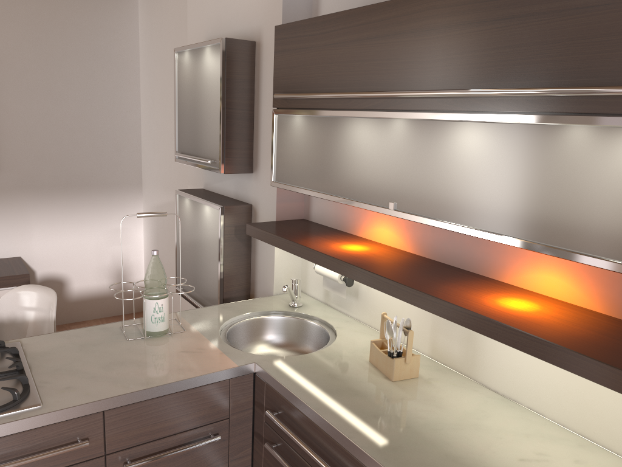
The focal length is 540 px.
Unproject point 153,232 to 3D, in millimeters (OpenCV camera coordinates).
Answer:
(-1278, -7, 4368)

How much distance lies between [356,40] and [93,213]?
3329 mm

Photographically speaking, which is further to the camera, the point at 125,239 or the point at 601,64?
the point at 125,239

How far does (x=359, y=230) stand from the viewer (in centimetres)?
218

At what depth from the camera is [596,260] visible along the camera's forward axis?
108 centimetres

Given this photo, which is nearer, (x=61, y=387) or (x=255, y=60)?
(x=61, y=387)

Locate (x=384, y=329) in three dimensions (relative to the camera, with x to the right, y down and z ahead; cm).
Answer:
(24, 31, 175)

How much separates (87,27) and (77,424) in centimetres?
343

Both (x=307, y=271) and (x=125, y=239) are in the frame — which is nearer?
(x=307, y=271)

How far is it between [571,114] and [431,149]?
38 cm

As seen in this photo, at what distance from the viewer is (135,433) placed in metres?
1.62

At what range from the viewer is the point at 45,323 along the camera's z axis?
258 cm

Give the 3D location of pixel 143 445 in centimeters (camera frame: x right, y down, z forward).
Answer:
(-51, 64, 164)

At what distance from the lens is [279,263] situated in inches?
98.0

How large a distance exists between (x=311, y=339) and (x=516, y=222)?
1.21 metres

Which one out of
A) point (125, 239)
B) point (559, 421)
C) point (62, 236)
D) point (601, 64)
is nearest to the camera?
point (601, 64)

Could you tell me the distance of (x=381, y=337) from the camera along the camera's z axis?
1866 mm

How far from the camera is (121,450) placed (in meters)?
1.61

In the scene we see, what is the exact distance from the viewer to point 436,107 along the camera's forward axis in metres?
1.39

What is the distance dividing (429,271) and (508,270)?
0.78ft

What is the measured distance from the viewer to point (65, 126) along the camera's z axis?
4.09 metres

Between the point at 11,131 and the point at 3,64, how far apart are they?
458mm

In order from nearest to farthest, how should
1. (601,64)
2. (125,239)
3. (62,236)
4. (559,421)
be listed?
1. (601,64)
2. (559,421)
3. (62,236)
4. (125,239)
